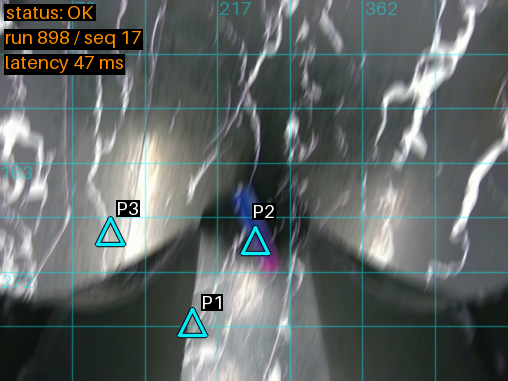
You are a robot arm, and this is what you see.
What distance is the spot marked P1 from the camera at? 6.7 inches.
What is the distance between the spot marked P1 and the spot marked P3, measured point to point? 2.6 inches.
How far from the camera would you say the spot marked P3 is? 6.3 inches.
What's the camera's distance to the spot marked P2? 5.9 inches.
